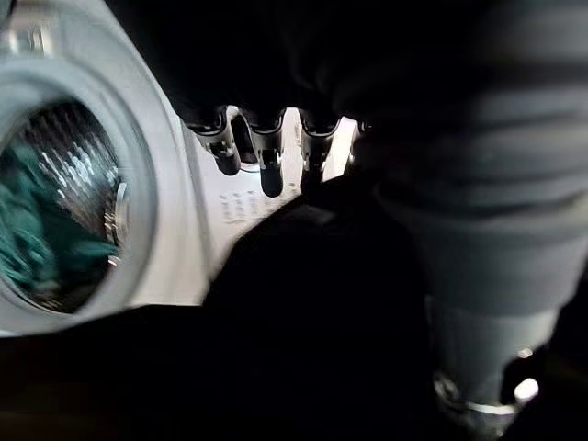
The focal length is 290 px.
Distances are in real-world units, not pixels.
The distance from the spot at (69, 82) to the spot at (219, 114) is 29.5 centimetres.
The distance between the camera and the spot at (107, 48) comes out to 28.8 centimetres.
The distance between the lens and the spot at (513, 152) is 5.1 centimetres.
From the lens, the spot at (219, 114) is about 11.6 centimetres away.
From where the picture was taken, the spot at (16, 35) is about 29.3 centimetres away.
The distance from the camera to the spot at (152, 129) is 29.2 centimetres.
